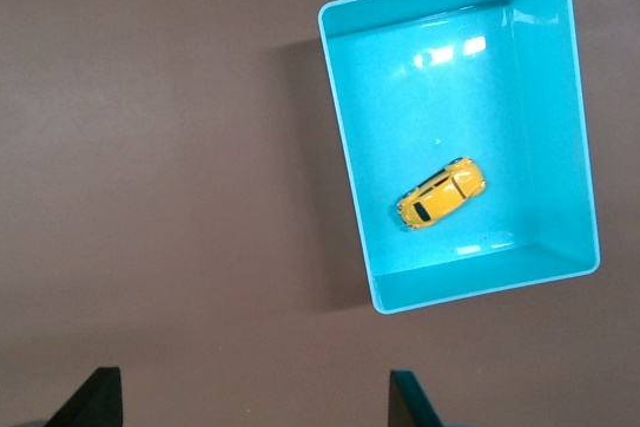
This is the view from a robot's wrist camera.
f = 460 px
the yellow beetle car overall length (inches): 4.1
sensor-to-yellow beetle car distance (inches): 21.1
depth reading for the turquoise bin (inches): 21.4
width (the yellow beetle car) (inches): 1.8
